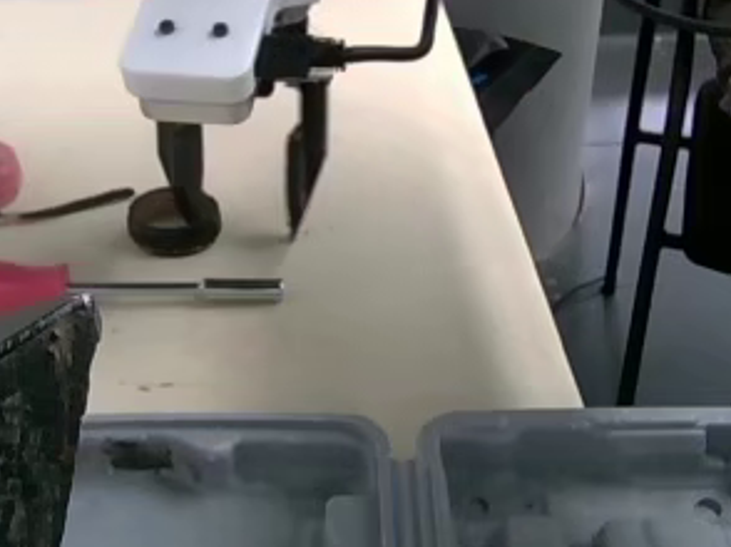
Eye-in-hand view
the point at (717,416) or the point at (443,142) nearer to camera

the point at (717,416)

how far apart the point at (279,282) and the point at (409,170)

about 11.0 cm

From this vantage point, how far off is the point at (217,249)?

about 42.3 cm

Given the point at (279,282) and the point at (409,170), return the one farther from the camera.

the point at (409,170)

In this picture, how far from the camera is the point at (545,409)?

about 31.6 cm

